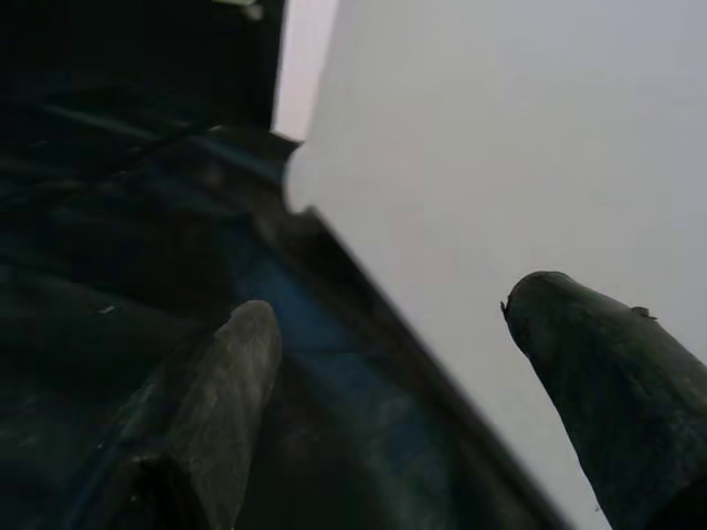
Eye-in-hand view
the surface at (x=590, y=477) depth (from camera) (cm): 7.3
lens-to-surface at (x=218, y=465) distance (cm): 6.6
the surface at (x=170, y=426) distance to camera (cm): 6.1
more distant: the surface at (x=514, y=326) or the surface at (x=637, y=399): surface at (x=514, y=326)
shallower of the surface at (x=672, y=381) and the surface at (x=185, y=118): surface at (x=672, y=381)
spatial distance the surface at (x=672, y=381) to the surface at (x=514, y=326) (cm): 3.9
